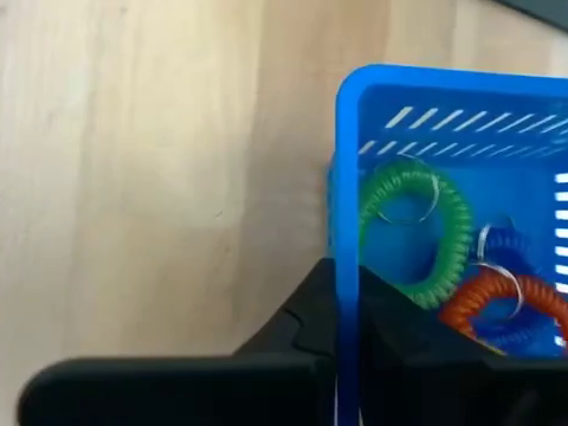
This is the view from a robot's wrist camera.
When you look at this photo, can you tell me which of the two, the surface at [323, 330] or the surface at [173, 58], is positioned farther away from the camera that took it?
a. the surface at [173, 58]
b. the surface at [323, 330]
a
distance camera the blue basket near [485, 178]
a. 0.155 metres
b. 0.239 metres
a
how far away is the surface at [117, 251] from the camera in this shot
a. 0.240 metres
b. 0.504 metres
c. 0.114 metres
c
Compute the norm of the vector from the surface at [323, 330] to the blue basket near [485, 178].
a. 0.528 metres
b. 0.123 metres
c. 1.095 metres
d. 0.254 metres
b
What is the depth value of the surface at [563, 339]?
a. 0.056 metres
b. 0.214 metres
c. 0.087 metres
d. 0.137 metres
d
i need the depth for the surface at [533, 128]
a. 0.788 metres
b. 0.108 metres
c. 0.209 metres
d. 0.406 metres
b
